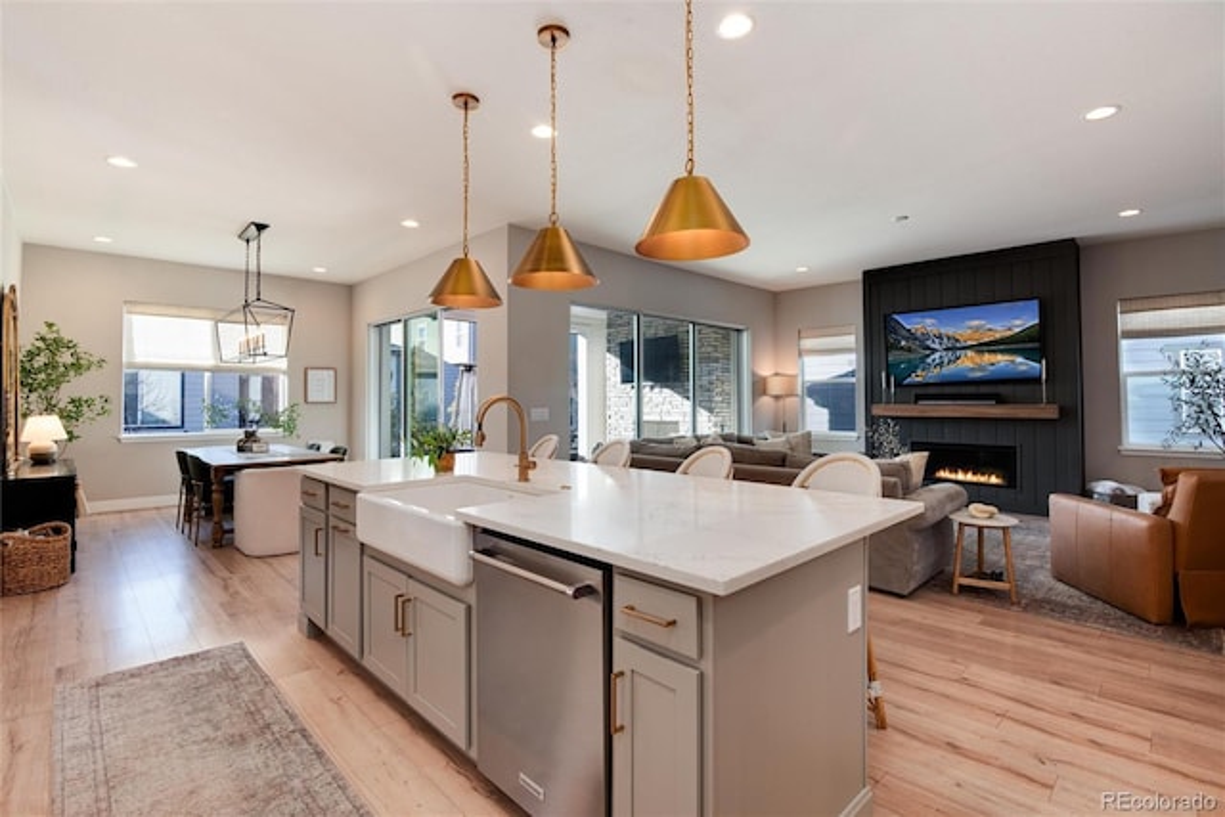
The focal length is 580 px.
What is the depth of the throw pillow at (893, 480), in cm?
373.3
